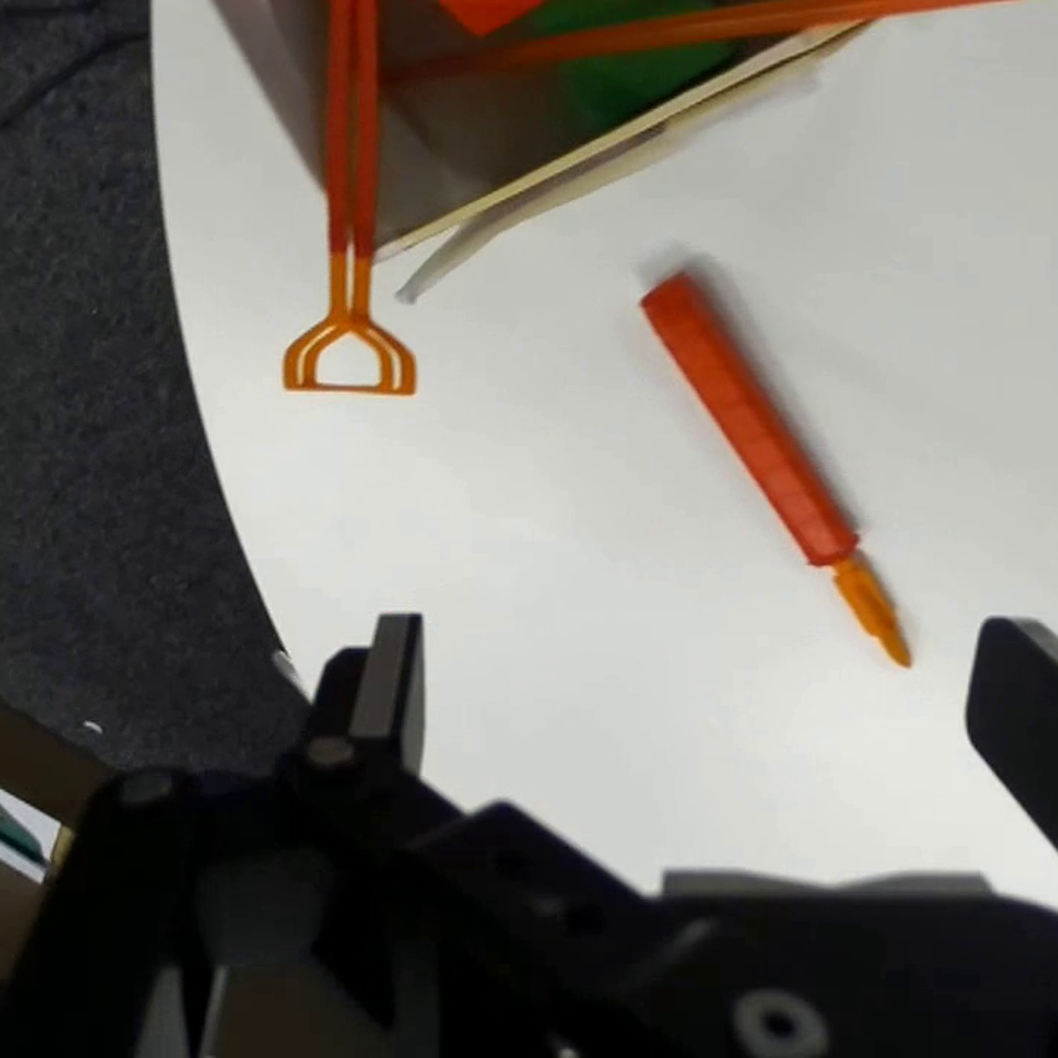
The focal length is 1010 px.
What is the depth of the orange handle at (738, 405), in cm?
41.3
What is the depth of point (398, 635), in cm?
14.9
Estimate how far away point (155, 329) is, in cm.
135.3
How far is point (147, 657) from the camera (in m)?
1.64
